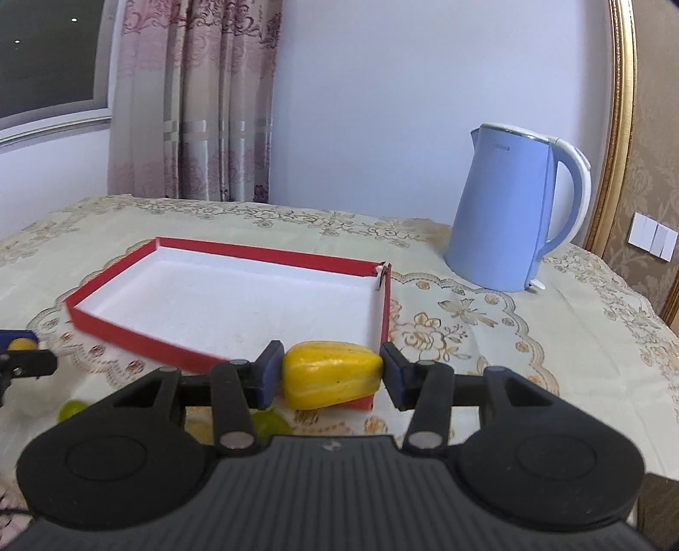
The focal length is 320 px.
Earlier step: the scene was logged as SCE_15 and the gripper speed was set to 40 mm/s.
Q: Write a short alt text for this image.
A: Gripper holding a yellow object beside a red-sided tray and a blue kettle.
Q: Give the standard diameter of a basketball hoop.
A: 18 inches (about 46 cm)
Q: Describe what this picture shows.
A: A black two-fingered gripper holds a ribbed yellow object over a table with a floral cloth, where a white tray with red sides and a blue kettle are standing.
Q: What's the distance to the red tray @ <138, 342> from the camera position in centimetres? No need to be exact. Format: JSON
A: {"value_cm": 23}
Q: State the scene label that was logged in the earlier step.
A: The scene was logged as SCE_15.
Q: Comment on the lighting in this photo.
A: The room is evenly and fairly brightly lit.
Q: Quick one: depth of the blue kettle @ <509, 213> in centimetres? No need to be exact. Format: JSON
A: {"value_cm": 39}
